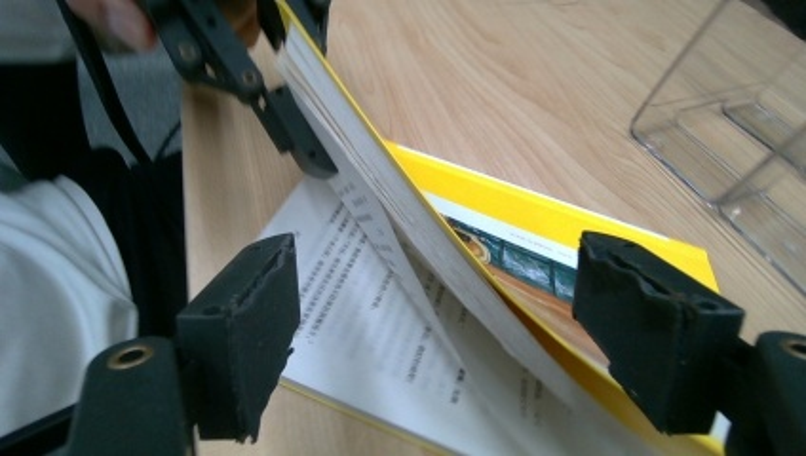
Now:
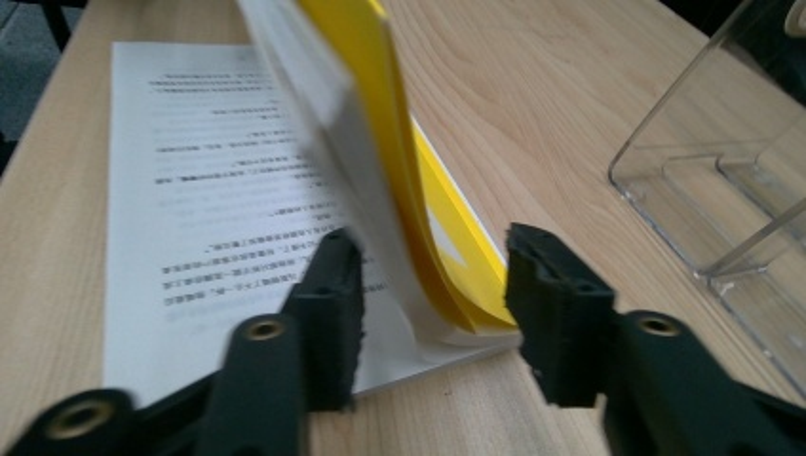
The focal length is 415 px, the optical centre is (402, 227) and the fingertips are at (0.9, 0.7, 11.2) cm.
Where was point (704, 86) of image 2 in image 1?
[714, 38]
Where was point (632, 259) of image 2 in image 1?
[656, 198]
